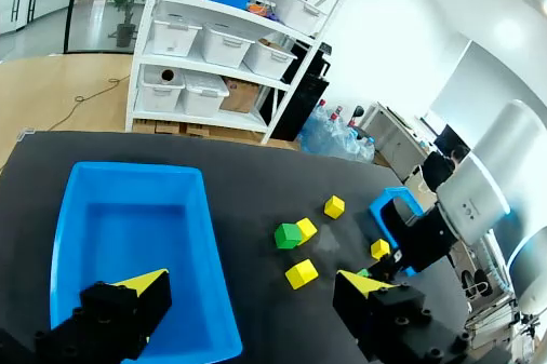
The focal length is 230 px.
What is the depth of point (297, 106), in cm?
182.0
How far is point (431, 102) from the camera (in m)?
2.53
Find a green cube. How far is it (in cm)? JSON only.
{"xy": [288, 234], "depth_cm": 33.8}
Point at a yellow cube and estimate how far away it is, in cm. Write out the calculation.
Position in the image: (302, 272)
Endpoints: (288, 281), (314, 267)
Size in the image = sqrt((314 - 288)**2 + (281 - 267)**2) = 30 px
Real size ~ 4.3 cm
Depth = focal length * real size / size in the image = 230 * 4.3 / 30 = 33.0 cm
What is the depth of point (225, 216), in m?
0.35
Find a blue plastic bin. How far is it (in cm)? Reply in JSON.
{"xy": [134, 220], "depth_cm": 28.0}
